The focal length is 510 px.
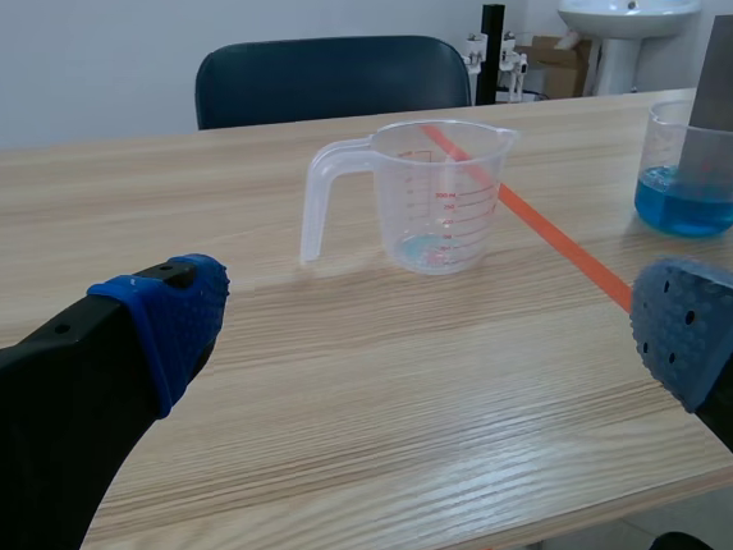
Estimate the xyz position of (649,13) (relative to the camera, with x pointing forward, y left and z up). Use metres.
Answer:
(2.092, -1.194, 1.107)

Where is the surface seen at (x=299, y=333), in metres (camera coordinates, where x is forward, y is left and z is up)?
(0.300, 0.039, -0.035)

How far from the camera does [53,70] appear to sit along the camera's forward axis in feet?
5.001

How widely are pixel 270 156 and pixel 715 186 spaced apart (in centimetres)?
42.2

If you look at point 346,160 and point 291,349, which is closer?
point 291,349

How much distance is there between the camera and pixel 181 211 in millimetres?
449

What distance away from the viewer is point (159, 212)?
1.467 feet

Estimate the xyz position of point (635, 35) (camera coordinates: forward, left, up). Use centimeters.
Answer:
(216.7, -117.4, 105.1)

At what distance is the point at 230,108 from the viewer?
765 millimetres

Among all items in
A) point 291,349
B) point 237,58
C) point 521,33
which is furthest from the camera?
point 521,33

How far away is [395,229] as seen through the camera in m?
0.331

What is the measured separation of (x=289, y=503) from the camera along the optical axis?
0.672 feet

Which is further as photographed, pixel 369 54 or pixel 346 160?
pixel 369 54

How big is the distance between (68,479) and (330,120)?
0.652 m

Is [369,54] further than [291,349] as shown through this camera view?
Yes

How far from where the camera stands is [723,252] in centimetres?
36.5

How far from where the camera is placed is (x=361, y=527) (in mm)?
195

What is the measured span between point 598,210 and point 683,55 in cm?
242.5

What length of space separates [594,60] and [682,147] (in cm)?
245.6

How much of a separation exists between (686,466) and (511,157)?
0.396 m

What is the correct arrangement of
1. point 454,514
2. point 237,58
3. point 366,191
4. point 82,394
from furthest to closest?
1. point 237,58
2. point 366,191
3. point 454,514
4. point 82,394

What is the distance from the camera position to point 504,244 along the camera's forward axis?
0.383 meters

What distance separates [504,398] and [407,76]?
0.666 meters
